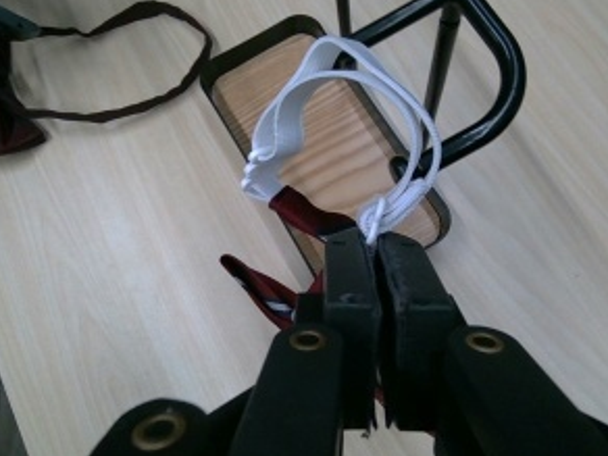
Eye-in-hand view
What's nearer the camera in this picture, pixel (357, 417) or pixel (5, 265)? Pixel (357, 417) is nearer.
I'd like the distance from the camera to pixel (188, 200). Use cm. A rough figure will do. Around 34 centimetres.
Can you measure pixel (115, 332) to pixel (188, 200), in cm? A rough figure will do. They're about 11 centimetres apart.
More than 20 centimetres between the camera and pixel (134, 340)? yes
From where the camera stands, is pixel (459, 38) or pixel (573, 384) closer? Pixel (573, 384) is the nearer one.
Depth of pixel (115, 332) from the viewer, in cm? A rough figure will do. About 33 centimetres from the camera.
How far are pixel (134, 340) and pixel (357, 417) from each other, in cm? A rough figure will do. Around 28 centimetres.
